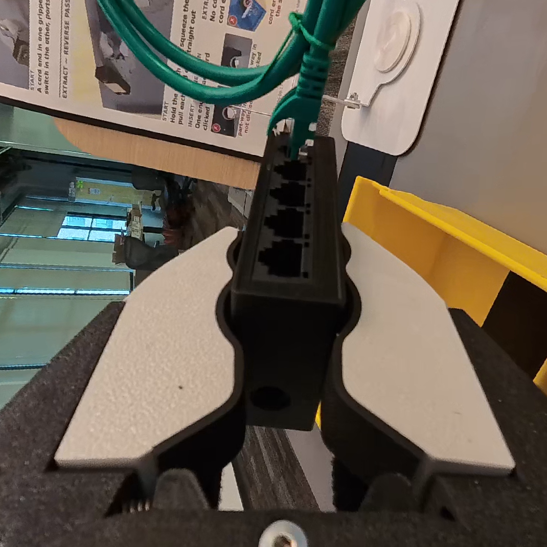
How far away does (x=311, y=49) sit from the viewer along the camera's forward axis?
11.2 centimetres

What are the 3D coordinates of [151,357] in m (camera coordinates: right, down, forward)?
(-0.023, 0.016, 0.081)

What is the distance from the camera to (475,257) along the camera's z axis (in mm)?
338

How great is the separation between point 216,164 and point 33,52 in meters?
0.182

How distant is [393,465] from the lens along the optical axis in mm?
66

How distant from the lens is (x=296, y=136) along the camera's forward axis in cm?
12.7

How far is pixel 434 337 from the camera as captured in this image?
0.085 m

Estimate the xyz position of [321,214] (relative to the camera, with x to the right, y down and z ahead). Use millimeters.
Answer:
(13, -16, 109)

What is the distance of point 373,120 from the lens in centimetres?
47.9

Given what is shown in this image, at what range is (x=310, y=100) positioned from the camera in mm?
119

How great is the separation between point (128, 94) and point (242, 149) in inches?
4.32

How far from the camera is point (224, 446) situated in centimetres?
7.4

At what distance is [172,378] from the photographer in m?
0.077

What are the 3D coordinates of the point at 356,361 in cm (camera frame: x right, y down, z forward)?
(1.6, 1.7, 8.0)

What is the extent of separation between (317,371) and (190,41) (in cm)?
34.2
